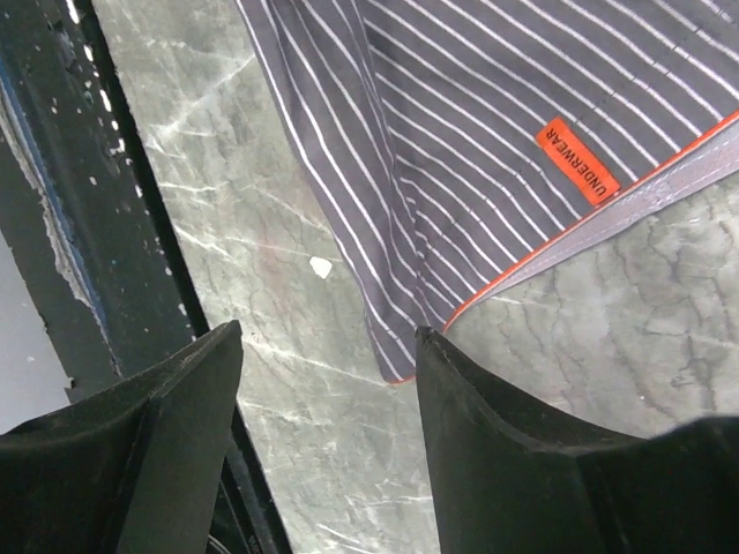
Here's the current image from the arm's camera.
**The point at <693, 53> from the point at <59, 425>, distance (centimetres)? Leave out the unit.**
17.5

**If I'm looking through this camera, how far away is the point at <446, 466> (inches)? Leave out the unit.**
4.0

